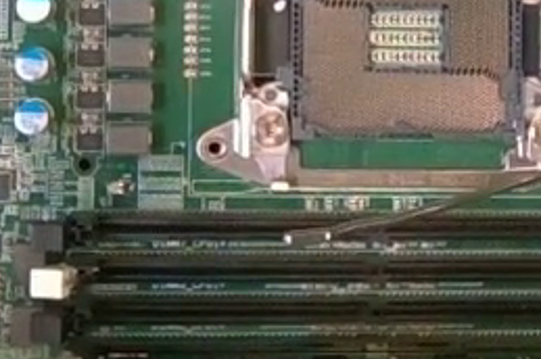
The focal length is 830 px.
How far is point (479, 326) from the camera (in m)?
0.206
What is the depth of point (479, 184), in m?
0.207
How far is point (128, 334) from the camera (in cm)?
20.2
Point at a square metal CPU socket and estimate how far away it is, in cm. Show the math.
Pixel: (406, 24)
Edges: (293, 35), (521, 35)
Size in pixels = 521 - 293 = 228 px
True size ~ 5.8 cm
Depth = focal length * true size / size in pixels = 830 * 5.8 / 228 = 21.1 cm
